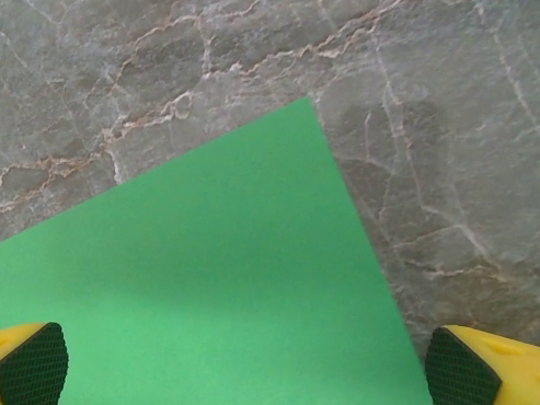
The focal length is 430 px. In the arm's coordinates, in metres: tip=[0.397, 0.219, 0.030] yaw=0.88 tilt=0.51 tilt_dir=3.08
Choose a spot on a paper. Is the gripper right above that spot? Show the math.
Paper: at (219, 296)
Spot straight below the gripper: (260, 324)
Gap right in the picture ≈ -0.011 m
Gap up in the picture ≈ 0.005 m
Picture right, in the arm's axes = (cos(yaw), sin(yaw)) = (cos(0.88), sin(0.88)) = (0.637, 0.771)
Picture up, in the arm's axes = (-sin(yaw), cos(yaw)) = (-0.771, 0.637)
Move = gap right × picture right + gap up × picture up = -0.011 × (0.637, 0.771) + 0.005 × (-0.771, 0.637) = (-0.011, -0.005) m
Target = tip + move = (0.397, 0.219) + (-0.011, -0.005) = (0.386, 0.214) m
Distance to move = √((-0.011)² + (-0.005)²) = 0.012 m
Lined up (within 0.02 m)? 0.012 < 0.02, so yes
